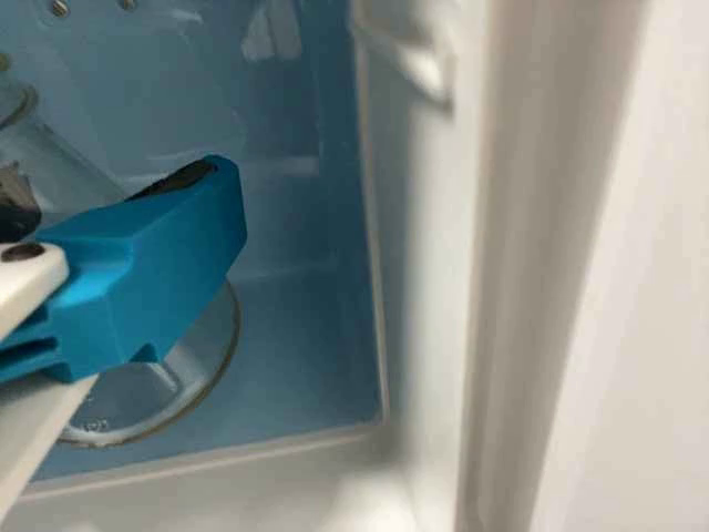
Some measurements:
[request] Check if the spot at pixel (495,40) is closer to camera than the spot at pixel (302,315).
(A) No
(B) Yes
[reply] B
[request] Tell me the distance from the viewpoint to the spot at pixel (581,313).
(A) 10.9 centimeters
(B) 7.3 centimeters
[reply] B
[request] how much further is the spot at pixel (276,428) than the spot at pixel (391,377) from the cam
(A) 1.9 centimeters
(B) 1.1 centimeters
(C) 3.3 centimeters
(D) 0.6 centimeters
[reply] C
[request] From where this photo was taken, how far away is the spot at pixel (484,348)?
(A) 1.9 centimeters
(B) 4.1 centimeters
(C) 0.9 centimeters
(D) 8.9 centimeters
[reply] D
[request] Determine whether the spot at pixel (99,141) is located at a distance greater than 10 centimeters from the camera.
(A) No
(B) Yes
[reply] B
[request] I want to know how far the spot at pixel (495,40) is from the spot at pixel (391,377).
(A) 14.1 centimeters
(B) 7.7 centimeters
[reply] A
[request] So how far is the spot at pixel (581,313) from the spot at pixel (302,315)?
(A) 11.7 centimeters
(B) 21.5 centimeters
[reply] B
